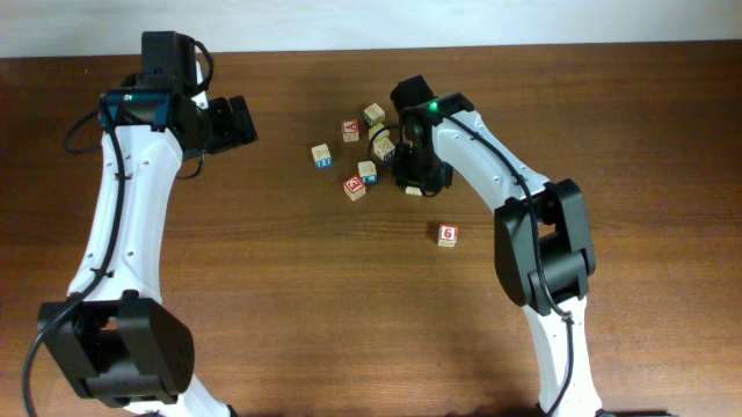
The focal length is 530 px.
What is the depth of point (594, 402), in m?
0.666
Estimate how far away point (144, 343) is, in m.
0.433
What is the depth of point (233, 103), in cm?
73.9
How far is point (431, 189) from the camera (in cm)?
89.2
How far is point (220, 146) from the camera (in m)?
0.714
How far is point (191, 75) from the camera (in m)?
0.621
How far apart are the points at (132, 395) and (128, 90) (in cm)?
29.7
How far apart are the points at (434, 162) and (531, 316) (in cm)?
29.0
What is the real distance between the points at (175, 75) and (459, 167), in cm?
35.6
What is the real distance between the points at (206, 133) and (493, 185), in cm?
35.9
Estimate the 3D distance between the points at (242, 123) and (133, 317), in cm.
37.4
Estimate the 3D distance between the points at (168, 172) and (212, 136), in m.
0.179
